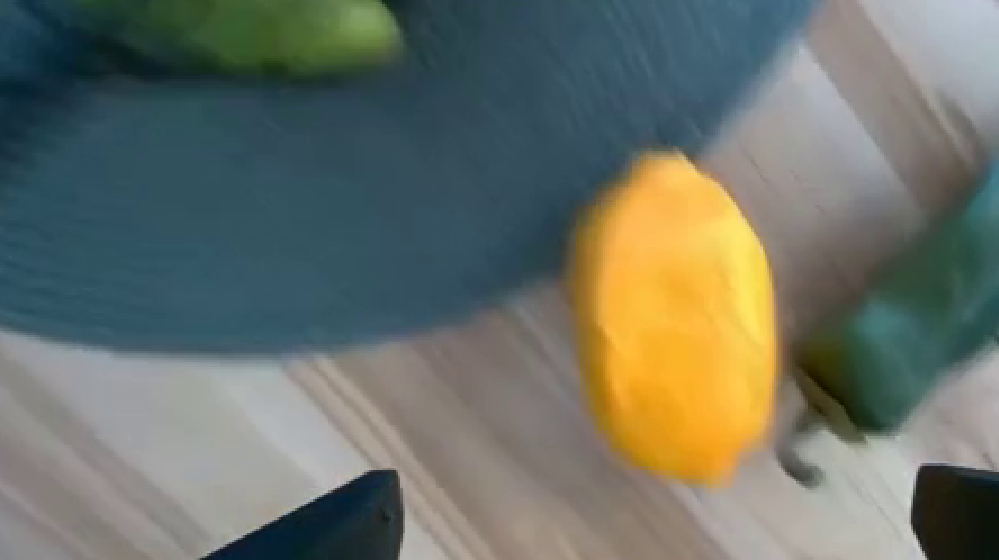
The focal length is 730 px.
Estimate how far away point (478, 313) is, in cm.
20.1
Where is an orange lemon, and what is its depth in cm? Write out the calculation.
Position in the image: (673, 315)
Edges: (648, 156), (702, 484)
Size in pixels = √((702 − 648)² + (484 − 156)²) = 332 px
Physical size ≈ 7.7 cm
Distance from the camera = focal length × physical size ÷ size in pixels = 730 × 7.7 ÷ 332 = 16.9 cm
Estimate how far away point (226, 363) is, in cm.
20.0
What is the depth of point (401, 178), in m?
0.19
